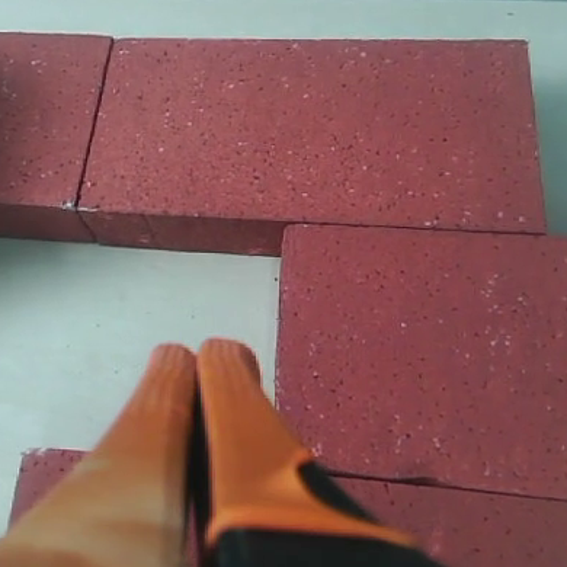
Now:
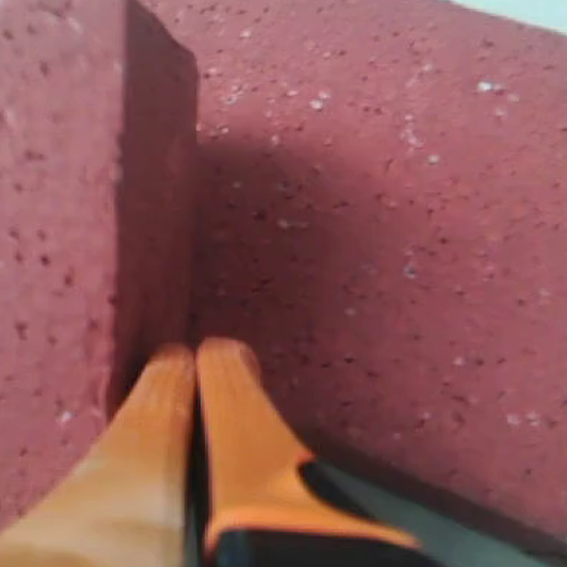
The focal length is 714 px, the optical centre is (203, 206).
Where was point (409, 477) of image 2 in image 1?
[12, 205]
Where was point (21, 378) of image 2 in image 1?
out of view
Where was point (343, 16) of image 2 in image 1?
out of view
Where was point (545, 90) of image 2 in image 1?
[56, 58]
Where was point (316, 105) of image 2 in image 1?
out of view
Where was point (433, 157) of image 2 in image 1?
[15, 95]
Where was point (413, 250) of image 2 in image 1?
[9, 130]
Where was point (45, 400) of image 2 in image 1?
out of view
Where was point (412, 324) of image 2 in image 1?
[9, 156]
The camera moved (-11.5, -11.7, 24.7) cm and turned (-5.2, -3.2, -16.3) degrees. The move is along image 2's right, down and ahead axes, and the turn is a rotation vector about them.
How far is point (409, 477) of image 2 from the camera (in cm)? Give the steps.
Same point in image 1: (12, 205)
Lens distortion: small
Without the rotation = (12, 205) rotated by (5.2, 3.2, 16.3) degrees = (69, 93)
Parallax in y = 93 - 477 = -384 px
Pixels from centre = 93 - 206 = -113 px
Depth = (focal length × move down - pixels from centre × move ahead) / parallax = (714 × (-11.7) - (-113) × 24.7) / (-384) = (-8353.8 - (-2791.1)) / (-384) = -5562.7 / (-384) = 14.5 cm
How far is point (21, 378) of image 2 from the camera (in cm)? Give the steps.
Same point in image 1: out of view, so can't triangulate
Depth by eye ≈ 11.0 cm
